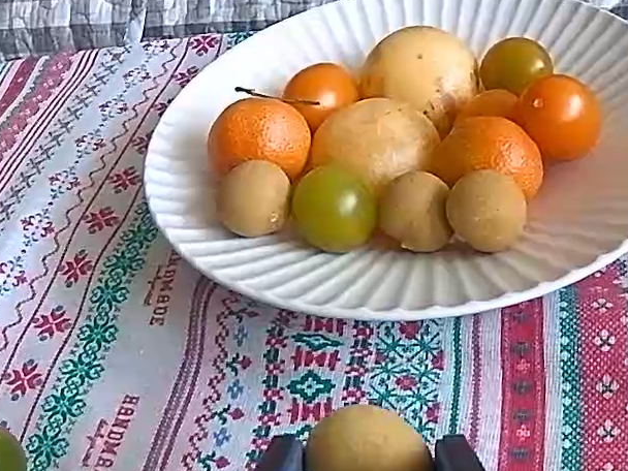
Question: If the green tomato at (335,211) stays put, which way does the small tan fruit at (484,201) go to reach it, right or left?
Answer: left

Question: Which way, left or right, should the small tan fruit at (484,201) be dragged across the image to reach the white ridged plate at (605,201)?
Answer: right

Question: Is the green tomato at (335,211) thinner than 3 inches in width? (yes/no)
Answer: yes

